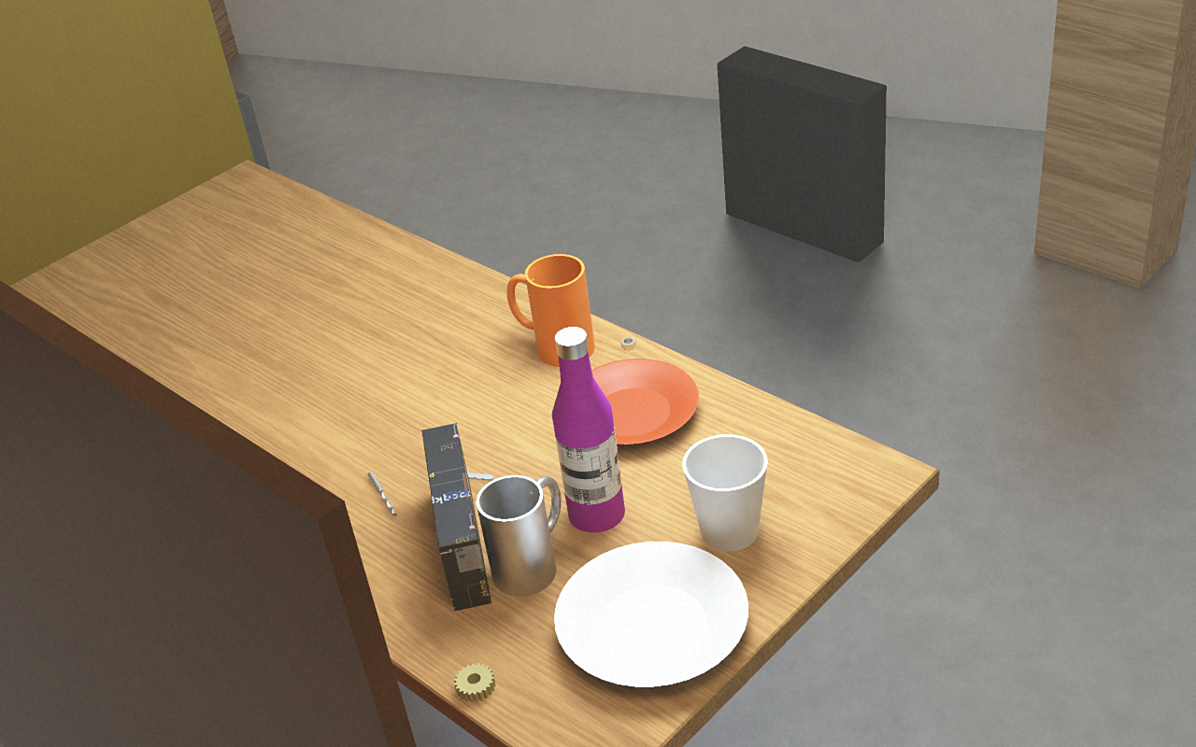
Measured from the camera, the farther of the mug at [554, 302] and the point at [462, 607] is the mug at [554, 302].
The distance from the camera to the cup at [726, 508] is 1.39m.
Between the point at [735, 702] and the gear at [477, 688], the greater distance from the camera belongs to the point at [735, 702].
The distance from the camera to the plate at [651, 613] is 1.38m.
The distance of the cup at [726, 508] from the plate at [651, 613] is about 0.12m.
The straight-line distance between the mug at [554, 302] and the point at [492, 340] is 0.15m.
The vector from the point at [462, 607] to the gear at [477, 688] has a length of 0.11m.
